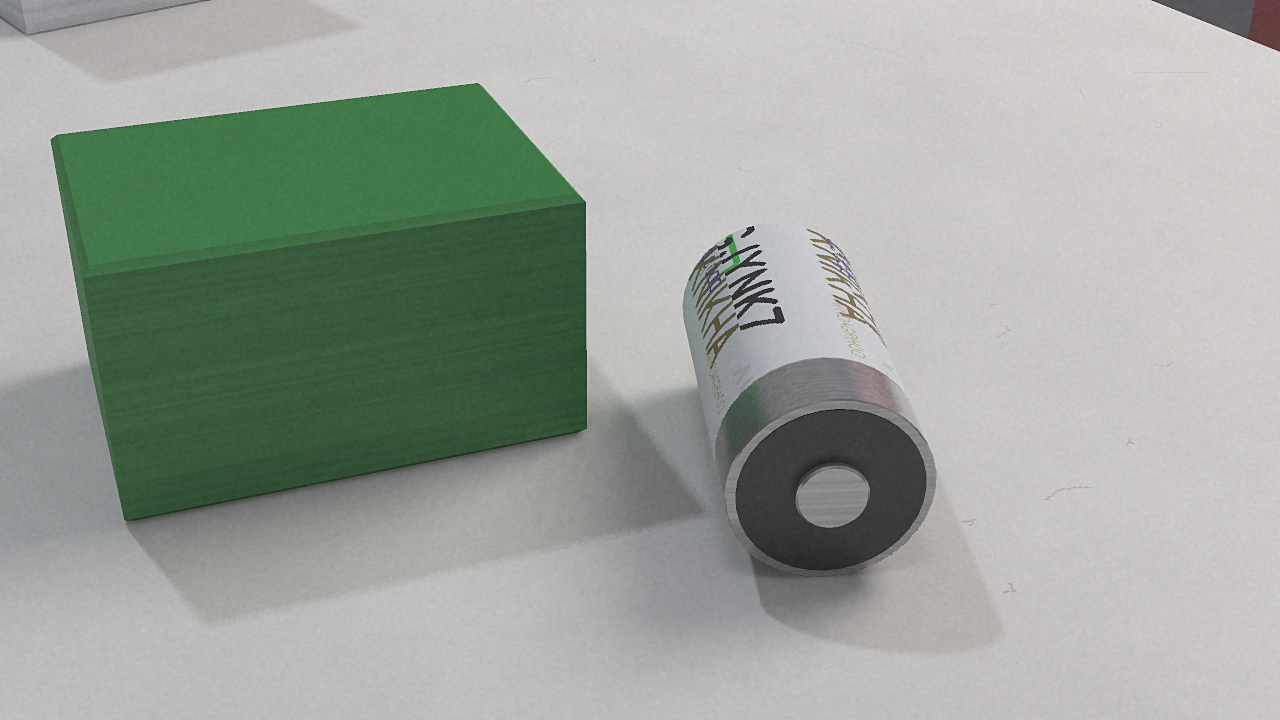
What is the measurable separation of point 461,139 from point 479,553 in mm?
60

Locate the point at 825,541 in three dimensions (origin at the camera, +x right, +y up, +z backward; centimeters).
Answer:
(2.3, -2.2, -20.4)

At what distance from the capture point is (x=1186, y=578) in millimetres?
208

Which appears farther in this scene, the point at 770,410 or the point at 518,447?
the point at 518,447

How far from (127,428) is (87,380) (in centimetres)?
4.3

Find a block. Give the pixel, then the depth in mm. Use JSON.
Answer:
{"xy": [322, 292], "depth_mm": 209}

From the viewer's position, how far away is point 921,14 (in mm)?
406

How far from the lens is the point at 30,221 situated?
296 millimetres

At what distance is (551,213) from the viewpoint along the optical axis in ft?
0.710

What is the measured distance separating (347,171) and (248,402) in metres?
0.034

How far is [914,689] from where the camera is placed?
0.189 meters

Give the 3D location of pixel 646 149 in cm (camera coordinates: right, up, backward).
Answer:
(0.1, 4.2, -32.8)

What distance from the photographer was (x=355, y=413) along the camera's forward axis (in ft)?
0.720

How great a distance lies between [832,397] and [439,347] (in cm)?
5.6

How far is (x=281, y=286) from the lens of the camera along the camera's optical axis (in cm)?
20.7

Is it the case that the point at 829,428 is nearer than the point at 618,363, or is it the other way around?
the point at 829,428

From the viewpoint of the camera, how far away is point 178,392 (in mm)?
208
